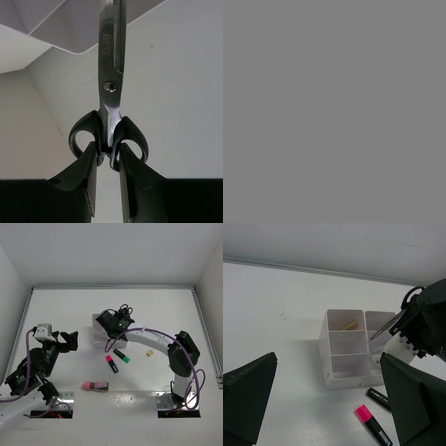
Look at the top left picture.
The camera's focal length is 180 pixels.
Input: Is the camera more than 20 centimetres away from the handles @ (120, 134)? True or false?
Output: false
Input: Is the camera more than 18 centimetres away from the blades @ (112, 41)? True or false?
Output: false
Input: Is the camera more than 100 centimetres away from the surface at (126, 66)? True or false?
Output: false
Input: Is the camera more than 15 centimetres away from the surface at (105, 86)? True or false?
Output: false
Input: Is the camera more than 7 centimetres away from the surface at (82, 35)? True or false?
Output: true
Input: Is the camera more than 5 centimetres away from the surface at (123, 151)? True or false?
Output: true
